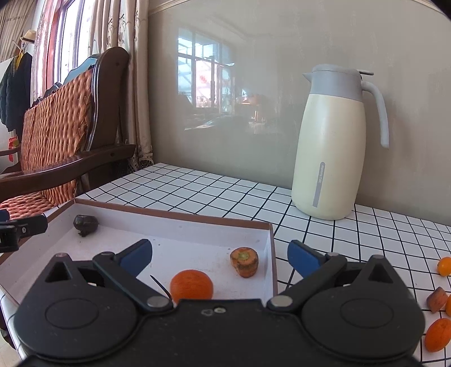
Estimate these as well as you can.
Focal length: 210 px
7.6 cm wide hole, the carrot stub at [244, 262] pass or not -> yes
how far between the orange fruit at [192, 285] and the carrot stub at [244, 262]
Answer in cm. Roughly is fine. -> about 7 cm
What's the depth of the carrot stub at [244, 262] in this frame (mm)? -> about 228 mm
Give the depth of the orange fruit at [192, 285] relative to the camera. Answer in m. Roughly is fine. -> about 0.18 m
